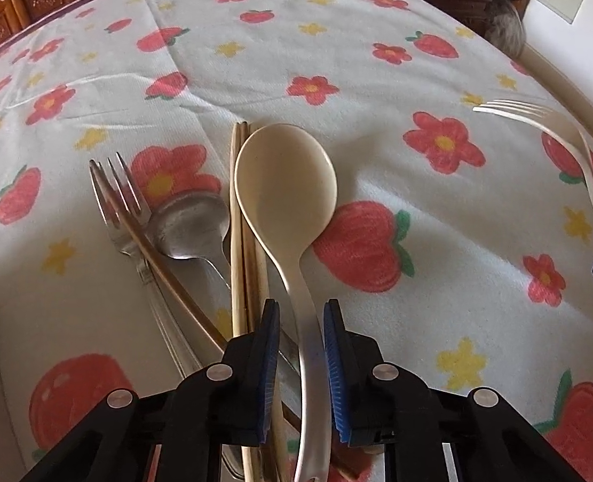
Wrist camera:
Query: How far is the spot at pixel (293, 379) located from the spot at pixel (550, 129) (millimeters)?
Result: Roughly 135 millimeters
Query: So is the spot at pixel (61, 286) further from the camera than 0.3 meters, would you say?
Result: No
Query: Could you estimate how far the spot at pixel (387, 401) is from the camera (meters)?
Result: Roughly 0.072 meters
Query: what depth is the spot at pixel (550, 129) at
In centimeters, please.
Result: Roughly 7.7 centimeters
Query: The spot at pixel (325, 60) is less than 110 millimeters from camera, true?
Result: No
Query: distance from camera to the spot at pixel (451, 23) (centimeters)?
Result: Roughly 29.0 centimeters
